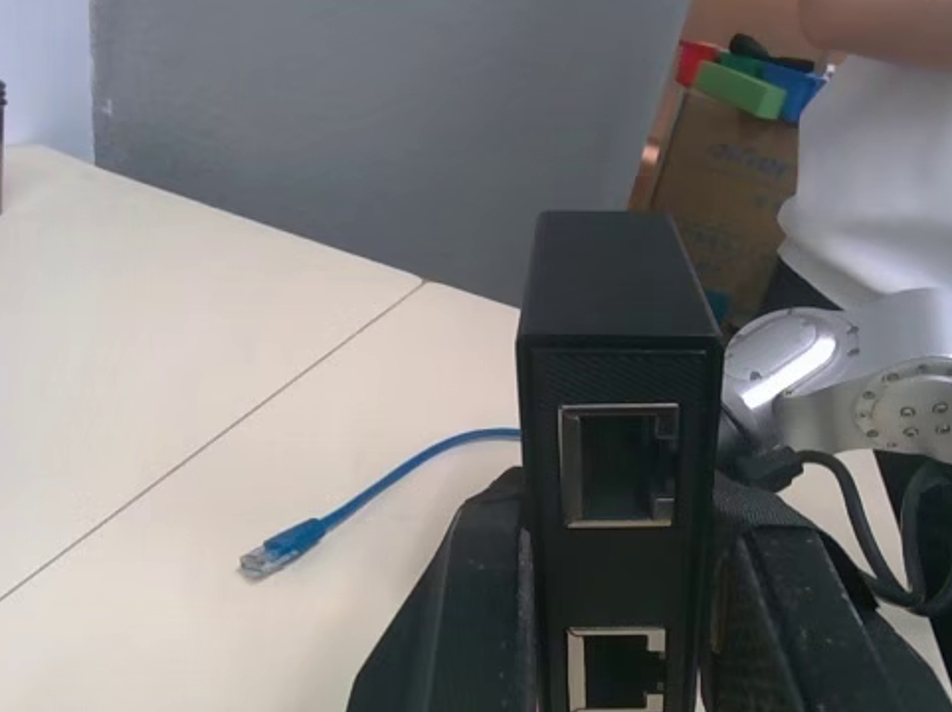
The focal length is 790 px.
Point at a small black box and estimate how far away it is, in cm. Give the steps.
Location: (618, 345)
Edges: (527, 481), (711, 481)
Size in pixels = 711 - 527 = 184 px
Real size ≈ 1.9 cm
Depth = focal length * real size / size in pixels = 790 * 1.9 / 184 = 8.2 cm
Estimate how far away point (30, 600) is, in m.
0.279
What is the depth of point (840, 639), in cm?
6.3
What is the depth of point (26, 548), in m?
0.299
